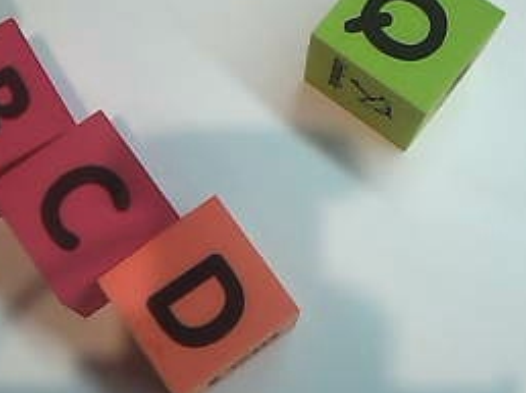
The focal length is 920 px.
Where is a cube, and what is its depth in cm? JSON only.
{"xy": [394, 45], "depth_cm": 33.9}
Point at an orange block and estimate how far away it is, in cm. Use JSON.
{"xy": [200, 300], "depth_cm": 31.4}
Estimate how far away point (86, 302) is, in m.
0.324
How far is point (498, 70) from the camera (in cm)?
38.8
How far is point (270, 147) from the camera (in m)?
0.382
